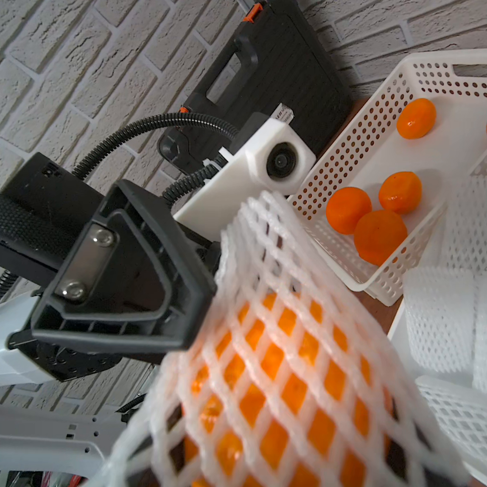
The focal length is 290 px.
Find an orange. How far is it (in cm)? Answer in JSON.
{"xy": [400, 191], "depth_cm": 40.6}
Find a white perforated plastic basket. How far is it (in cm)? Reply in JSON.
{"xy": [369, 152], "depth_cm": 53.3}
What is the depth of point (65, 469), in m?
0.37
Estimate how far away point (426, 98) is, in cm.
50.6
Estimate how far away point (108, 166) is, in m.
0.57
